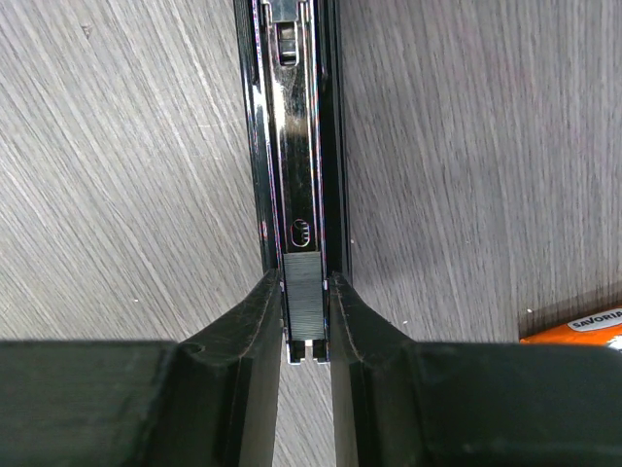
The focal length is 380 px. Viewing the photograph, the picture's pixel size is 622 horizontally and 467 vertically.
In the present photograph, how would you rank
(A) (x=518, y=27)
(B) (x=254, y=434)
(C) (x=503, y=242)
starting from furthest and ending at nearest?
1. (C) (x=503, y=242)
2. (A) (x=518, y=27)
3. (B) (x=254, y=434)

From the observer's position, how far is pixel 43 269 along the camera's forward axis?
156mm

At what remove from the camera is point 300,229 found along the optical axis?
0.126m

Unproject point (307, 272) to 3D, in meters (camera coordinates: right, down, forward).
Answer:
(-0.002, 0.014, 0.131)

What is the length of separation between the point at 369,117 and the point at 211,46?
2.32 inches

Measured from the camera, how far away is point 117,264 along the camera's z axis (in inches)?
6.15

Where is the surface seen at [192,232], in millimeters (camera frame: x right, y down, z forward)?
(-48, 0, 152)

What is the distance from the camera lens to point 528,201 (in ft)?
0.499

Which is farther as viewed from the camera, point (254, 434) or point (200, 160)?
point (200, 160)

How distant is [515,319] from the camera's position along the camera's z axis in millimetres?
176

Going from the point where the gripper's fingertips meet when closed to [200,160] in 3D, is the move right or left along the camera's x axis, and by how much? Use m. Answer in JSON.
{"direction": "left", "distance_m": 0.038}

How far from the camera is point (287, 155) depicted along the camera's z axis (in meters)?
0.118

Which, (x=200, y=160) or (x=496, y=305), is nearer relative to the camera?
(x=200, y=160)

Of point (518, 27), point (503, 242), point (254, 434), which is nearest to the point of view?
point (254, 434)

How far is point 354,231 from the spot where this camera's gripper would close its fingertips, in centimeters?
2.8

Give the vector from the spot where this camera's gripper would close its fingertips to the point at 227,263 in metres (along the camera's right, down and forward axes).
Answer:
(-0.032, -0.006, 0.009)

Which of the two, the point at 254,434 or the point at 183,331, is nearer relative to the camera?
the point at 254,434

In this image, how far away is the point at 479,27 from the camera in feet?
0.414

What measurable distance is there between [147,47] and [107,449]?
0.425 ft

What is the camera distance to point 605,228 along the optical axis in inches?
6.23

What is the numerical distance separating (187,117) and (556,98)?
0.133m

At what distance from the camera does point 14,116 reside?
132mm

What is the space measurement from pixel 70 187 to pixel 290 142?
8.9 centimetres

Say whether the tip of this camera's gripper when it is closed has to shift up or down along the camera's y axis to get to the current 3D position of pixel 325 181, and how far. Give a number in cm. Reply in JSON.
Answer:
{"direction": "up", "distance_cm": 3.4}

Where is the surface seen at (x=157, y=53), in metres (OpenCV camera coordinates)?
(-0.051, -0.059, 0.125)

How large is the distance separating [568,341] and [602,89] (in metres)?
0.102

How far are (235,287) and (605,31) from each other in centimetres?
16.5
